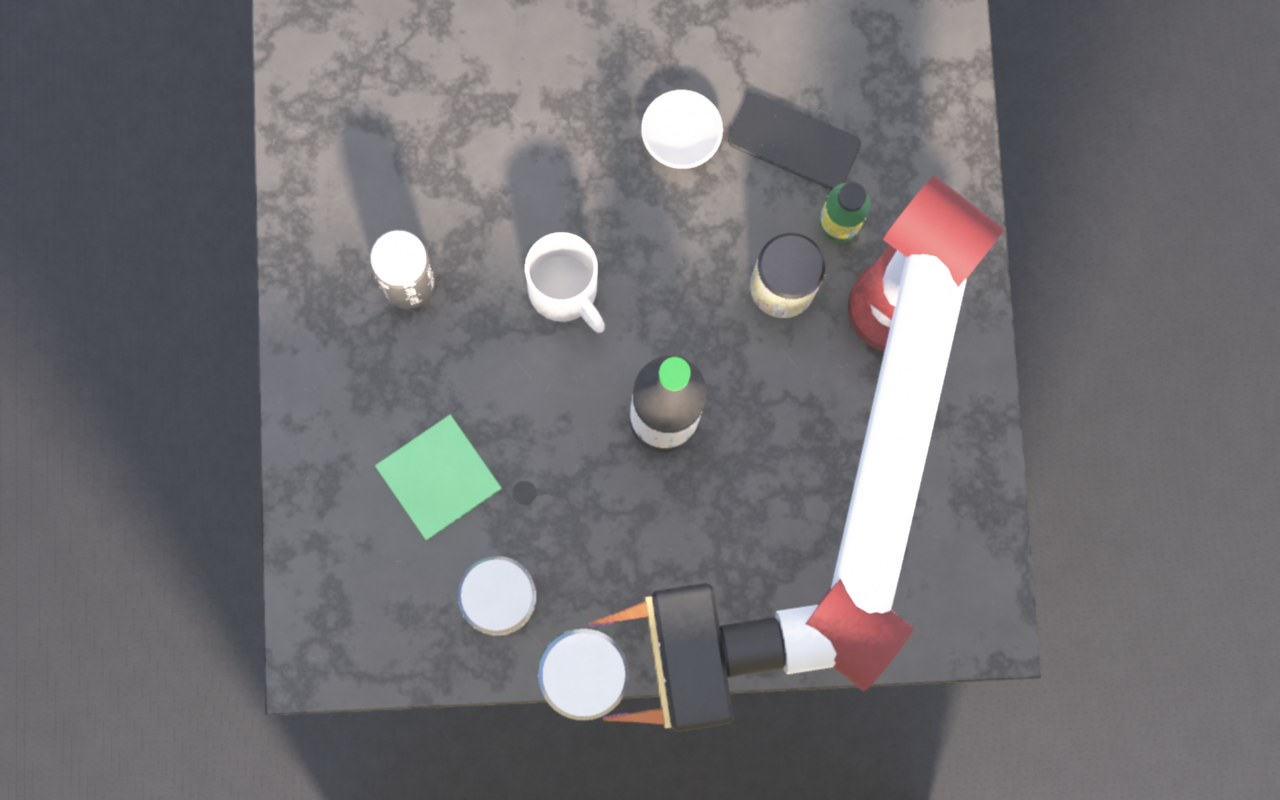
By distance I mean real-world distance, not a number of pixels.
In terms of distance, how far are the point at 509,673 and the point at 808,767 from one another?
1036mm

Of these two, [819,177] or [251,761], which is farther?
[251,761]

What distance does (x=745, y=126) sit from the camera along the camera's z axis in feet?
7.815

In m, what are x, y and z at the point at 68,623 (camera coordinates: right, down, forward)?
(-0.882, 0.345, 3.206)

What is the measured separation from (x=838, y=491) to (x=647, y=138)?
45.5cm

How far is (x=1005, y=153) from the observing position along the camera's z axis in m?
3.367

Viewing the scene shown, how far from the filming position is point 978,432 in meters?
2.340

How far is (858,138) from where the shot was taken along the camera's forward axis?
238.4 cm

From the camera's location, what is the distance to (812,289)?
7.384 ft

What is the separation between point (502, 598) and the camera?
2261 millimetres

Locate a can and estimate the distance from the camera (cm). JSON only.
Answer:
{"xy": [583, 674], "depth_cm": 194.3}

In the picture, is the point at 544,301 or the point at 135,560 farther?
the point at 135,560

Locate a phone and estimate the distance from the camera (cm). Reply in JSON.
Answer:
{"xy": [794, 141], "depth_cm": 238.1}

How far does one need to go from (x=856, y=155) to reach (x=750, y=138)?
0.123 metres

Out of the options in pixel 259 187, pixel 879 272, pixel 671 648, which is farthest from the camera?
pixel 259 187

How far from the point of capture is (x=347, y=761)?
318.4 cm

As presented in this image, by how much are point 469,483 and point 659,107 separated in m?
0.481

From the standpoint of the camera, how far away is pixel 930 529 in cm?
232.1

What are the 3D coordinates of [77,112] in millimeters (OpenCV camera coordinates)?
(-903, -462, 3338)
